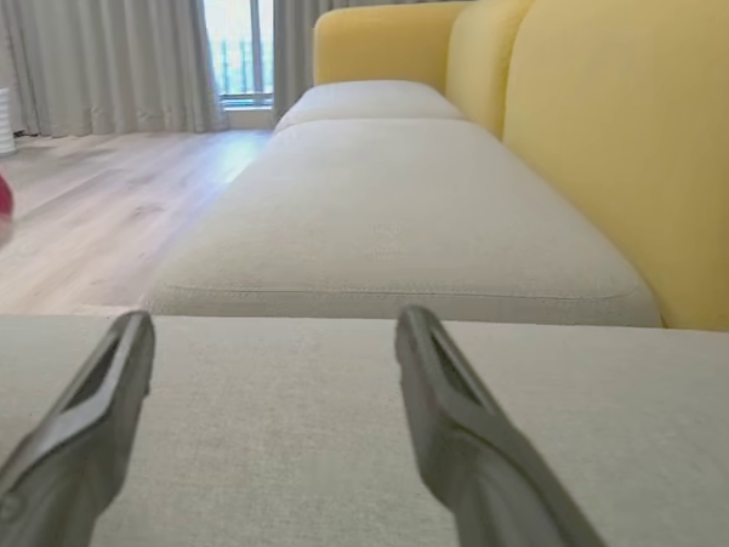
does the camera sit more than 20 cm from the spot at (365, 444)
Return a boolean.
True

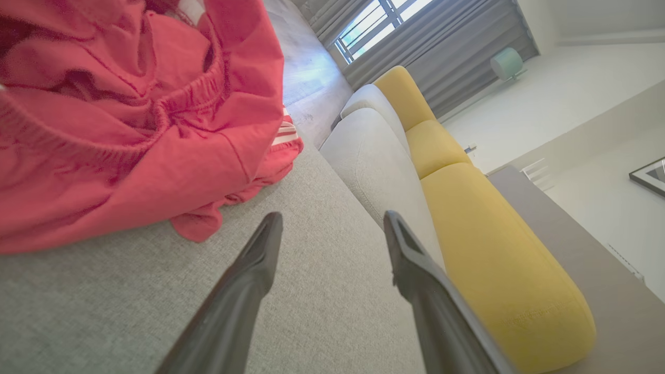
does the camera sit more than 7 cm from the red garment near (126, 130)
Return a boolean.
True

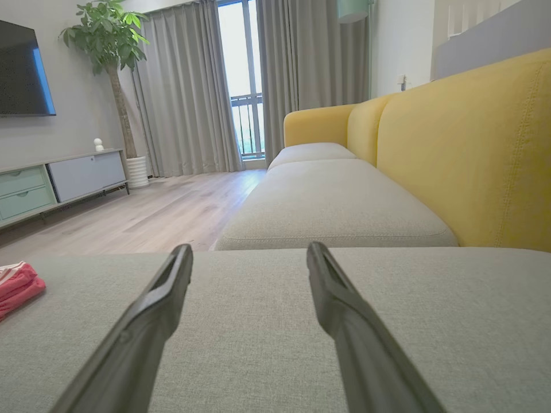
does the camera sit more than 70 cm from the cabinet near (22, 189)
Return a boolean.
True

